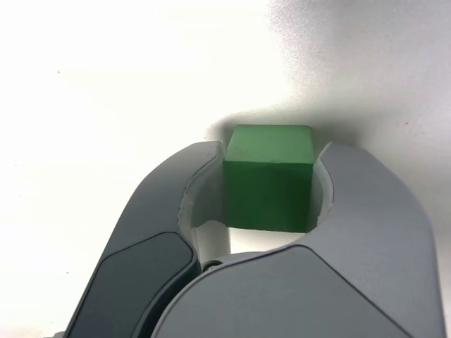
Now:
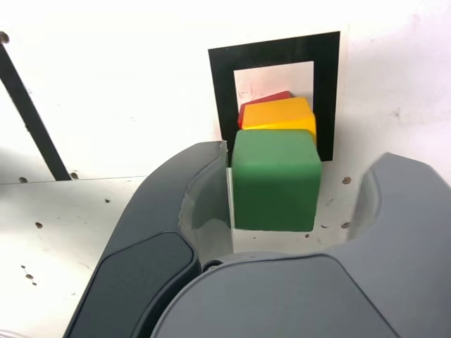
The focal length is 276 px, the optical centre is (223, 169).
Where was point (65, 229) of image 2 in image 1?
out of view
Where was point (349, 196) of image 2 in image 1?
out of view
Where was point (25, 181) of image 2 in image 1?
out of view
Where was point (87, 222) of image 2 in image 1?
out of view
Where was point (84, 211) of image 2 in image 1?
out of view
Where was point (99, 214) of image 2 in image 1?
out of view
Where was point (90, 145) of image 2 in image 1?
out of view
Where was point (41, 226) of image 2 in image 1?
out of view
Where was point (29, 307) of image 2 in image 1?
out of view
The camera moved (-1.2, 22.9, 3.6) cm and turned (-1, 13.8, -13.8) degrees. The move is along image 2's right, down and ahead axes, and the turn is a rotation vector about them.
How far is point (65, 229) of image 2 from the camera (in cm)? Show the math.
Same point in image 1: out of view, so can't triangulate
Depth by eye ≈ 33.6 cm
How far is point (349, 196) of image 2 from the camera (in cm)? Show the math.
Same point in image 1: out of view, so can't triangulate
Depth by eye ≈ 26.5 cm
